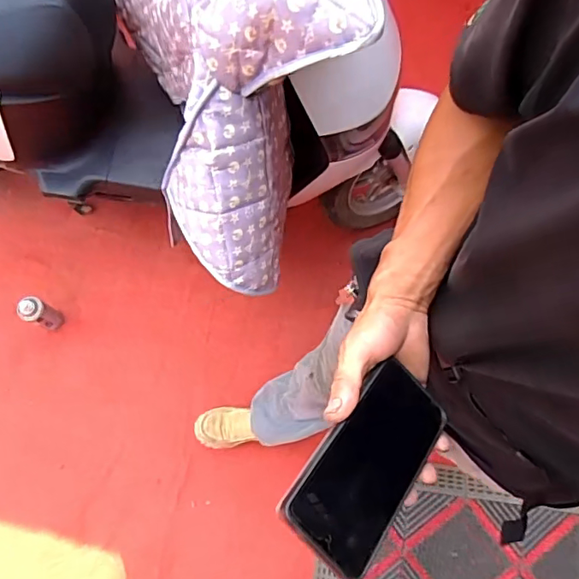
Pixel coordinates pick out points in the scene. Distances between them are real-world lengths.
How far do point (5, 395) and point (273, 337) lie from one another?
30.80 inches

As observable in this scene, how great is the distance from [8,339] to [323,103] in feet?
3.847

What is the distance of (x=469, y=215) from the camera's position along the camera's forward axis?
47.6 centimetres

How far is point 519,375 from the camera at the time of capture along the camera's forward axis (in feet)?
1.261

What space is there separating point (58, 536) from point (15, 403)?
38.5 cm

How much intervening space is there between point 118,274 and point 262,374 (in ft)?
1.760

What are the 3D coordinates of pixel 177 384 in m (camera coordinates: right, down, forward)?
(-0.326, 0.276, 1.514)

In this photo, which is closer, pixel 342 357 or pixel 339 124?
pixel 342 357

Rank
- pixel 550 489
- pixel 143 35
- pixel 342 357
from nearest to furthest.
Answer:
pixel 342 357, pixel 550 489, pixel 143 35

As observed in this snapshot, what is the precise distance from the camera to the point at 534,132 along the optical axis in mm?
286

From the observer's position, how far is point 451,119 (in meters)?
0.452

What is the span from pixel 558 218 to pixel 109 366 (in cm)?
141.4

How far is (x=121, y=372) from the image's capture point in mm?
1499

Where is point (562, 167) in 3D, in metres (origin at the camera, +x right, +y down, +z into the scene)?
(0.139, -0.062, 0.269)

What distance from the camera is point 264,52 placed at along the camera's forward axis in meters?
0.630

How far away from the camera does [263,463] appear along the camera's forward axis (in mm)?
1528

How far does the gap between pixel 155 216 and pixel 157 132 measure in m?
0.416

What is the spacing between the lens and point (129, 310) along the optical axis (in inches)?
60.56

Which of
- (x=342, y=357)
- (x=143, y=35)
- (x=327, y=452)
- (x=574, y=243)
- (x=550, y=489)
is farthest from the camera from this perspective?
(x=143, y=35)

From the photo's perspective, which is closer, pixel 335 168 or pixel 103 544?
pixel 335 168

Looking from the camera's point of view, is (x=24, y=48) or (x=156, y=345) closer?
(x=24, y=48)

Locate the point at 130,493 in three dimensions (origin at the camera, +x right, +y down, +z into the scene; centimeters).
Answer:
(-43.9, 56.4, 143.1)

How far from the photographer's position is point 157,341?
5.007 feet
